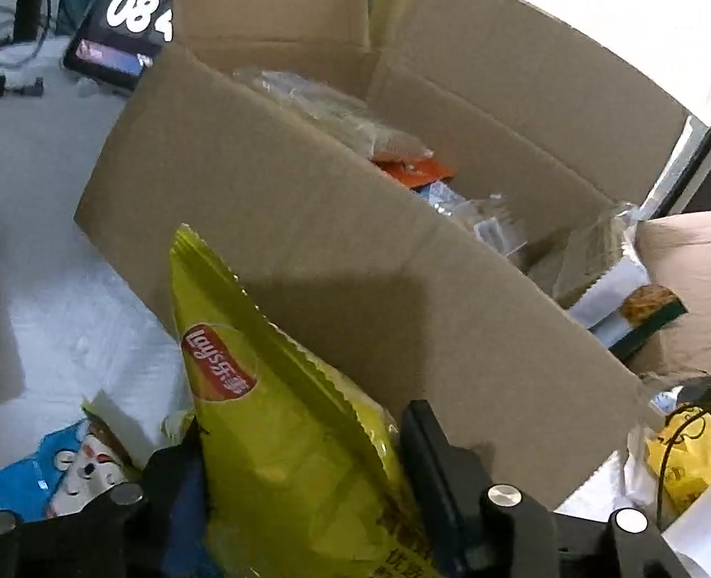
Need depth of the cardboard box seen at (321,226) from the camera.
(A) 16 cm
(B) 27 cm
A
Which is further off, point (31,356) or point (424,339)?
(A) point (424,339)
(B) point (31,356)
B
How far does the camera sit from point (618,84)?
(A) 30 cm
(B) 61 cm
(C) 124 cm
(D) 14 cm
A
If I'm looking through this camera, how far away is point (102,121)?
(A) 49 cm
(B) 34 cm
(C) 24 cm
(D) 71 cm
B
